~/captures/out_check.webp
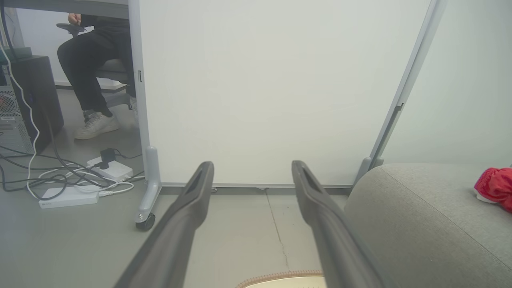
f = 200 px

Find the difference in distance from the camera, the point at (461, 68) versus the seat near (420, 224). 13in
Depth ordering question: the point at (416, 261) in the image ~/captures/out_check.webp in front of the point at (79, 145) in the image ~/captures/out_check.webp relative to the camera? yep
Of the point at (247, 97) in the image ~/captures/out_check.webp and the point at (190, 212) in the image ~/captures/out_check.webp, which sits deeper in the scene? the point at (247, 97) in the image ~/captures/out_check.webp
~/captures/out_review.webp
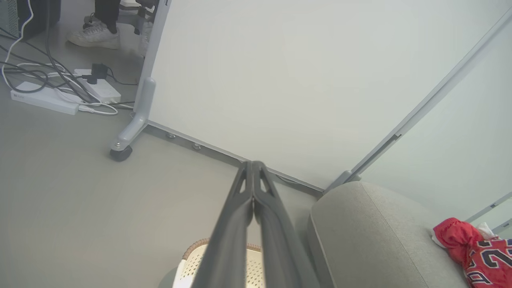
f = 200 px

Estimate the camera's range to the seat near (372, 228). 20in
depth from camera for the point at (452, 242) 18in
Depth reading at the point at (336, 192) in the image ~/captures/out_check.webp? 39in
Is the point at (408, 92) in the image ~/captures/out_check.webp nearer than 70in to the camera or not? yep
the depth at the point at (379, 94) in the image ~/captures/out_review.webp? 29in
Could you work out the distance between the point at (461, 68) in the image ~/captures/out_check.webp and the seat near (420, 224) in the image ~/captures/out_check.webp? 30in
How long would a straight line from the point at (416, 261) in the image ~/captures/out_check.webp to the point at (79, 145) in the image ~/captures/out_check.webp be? 62in
